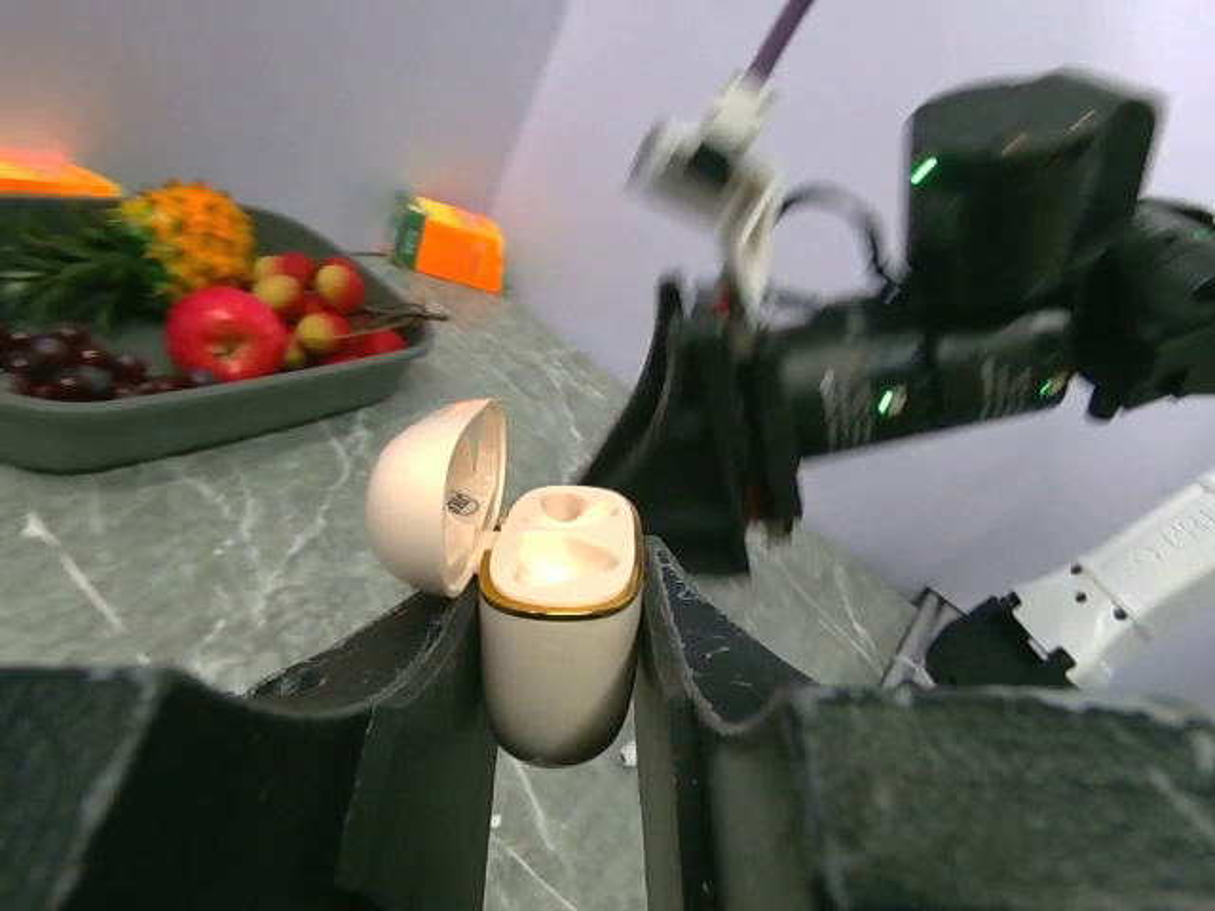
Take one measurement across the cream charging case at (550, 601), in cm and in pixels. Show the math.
Physical span ≈ 5.1 cm
Edges: (429, 418), (625, 714)
Span in the image = √((625 − 429)² + (714 − 418)²) = 355 px
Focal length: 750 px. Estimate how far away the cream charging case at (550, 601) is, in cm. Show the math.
Distance = focal length × physical span / span in the image = 750 × 5.1 / 355 = 10.8 cm
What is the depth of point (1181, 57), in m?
0.579
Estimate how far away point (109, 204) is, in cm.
56.7
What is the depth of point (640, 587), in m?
0.109
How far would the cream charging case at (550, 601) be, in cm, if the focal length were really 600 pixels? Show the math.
Distance = focal length × physical span / span in the image = 600 × 5.1 / 355 = 8.6 cm
